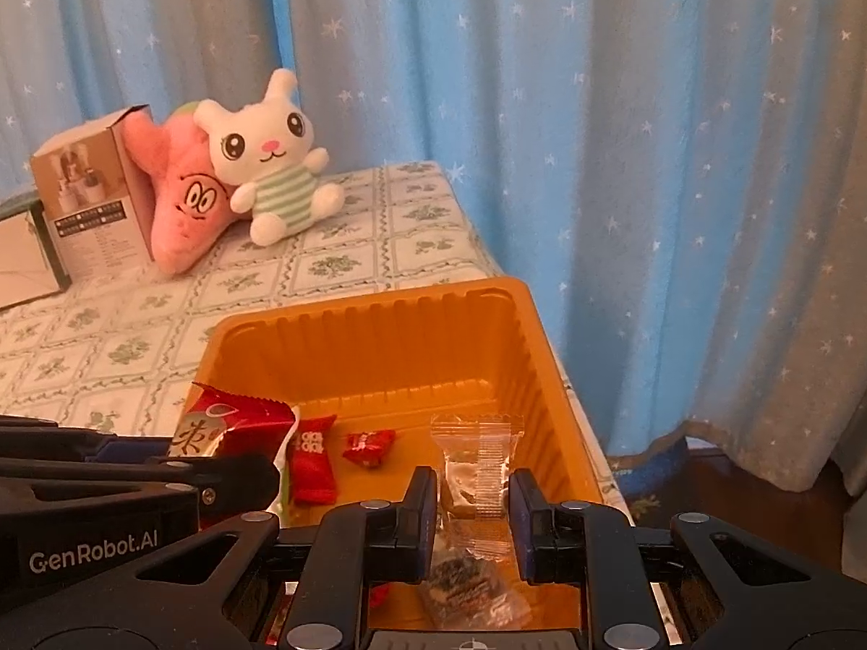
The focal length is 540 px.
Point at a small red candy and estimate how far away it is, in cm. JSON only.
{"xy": [369, 447], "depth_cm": 31.0}
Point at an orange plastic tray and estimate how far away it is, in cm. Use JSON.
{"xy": [366, 323], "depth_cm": 35.3}
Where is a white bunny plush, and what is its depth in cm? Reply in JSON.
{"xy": [268, 157], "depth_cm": 52.0}
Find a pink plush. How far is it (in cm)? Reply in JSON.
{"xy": [186, 199], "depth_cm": 54.2}
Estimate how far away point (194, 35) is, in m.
0.641
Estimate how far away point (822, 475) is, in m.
1.113
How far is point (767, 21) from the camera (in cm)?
59.9
